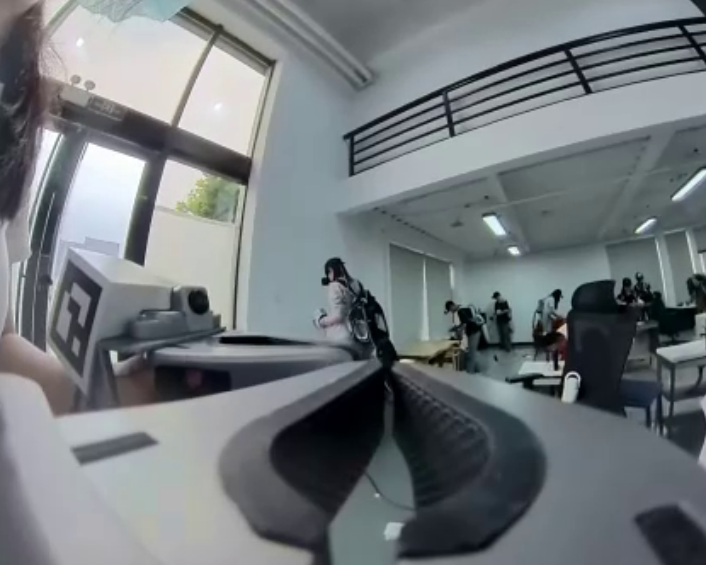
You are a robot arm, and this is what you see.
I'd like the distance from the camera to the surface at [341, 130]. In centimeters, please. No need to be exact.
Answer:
Roughly 332 cm.
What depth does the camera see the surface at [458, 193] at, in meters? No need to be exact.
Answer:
Roughly 2.99 m.
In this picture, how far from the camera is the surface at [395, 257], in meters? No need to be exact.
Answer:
Roughly 4.47 m.
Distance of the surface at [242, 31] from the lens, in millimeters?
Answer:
Roughly 2192 mm.
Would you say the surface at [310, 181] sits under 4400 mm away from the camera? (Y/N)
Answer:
Y.
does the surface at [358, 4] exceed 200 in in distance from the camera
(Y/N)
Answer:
N.
